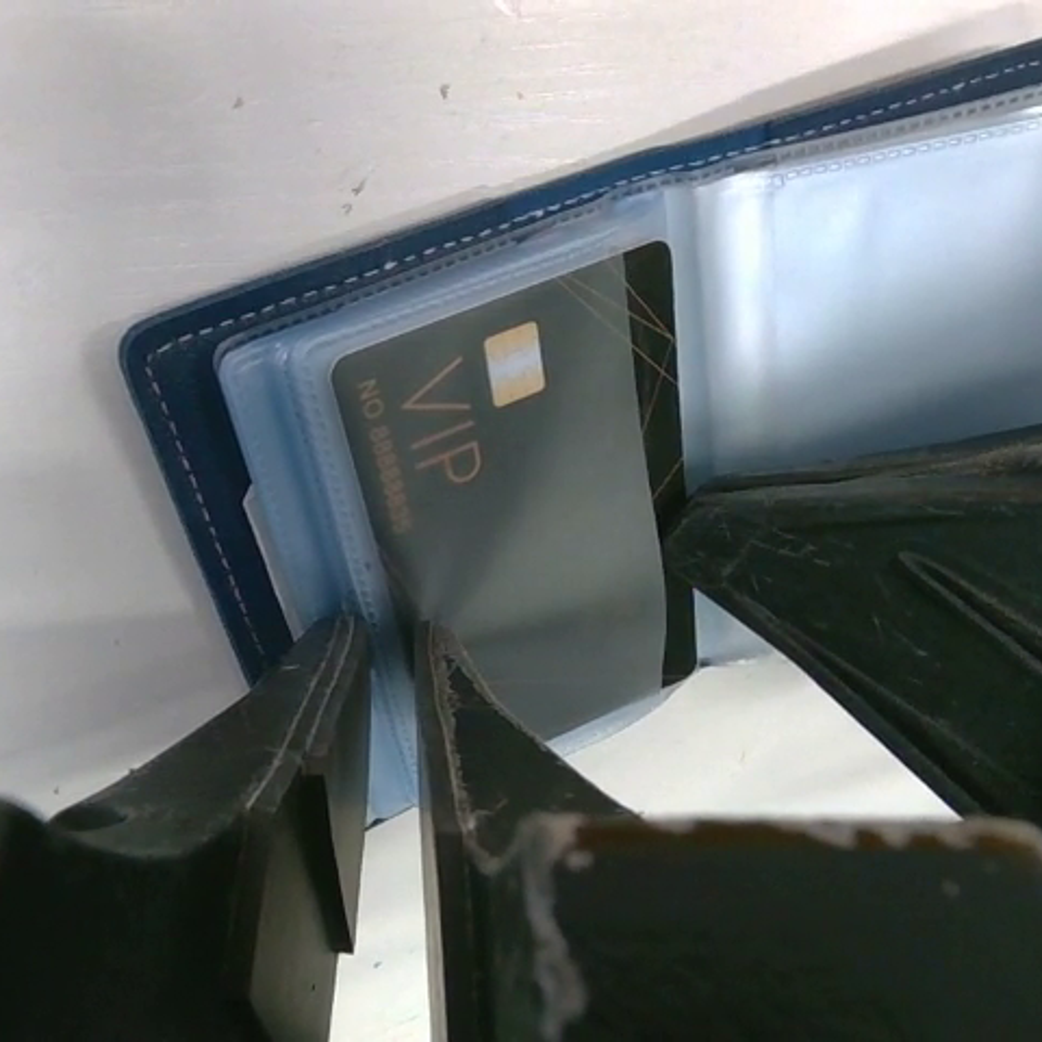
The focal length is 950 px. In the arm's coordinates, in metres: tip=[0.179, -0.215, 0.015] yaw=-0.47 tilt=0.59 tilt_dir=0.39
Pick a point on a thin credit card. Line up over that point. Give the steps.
Thin credit card: pixel (511, 407)
Going straight down, the gripper lands at: (369, 608)
Offset right in the image ≈ 0.020 m
Offset up in the image ≈ 0.036 m
Image right, in the arm's axes = (cos(yaw), sin(yaw)) = (cos(-0.47), sin(-0.47)) = (0.892, -0.453)
Image up, in the arm's axes = (-sin(yaw), cos(yaw)) = (0.453, 0.892)
Move = offset right * image right + offset up * image up = 0.020 * (0.892, -0.453) + 0.036 * (0.453, 0.892) = (0.034, 0.023) m
Goal = tip + move = (0.179, -0.215) + (0.034, 0.023) = (0.213, -0.192) m
Distance to move = sqrt(0.034^2 + 0.023^2) = 0.041 m
Lined up before the move (within 0.02 m)? 0.041 >= 0.02, so no
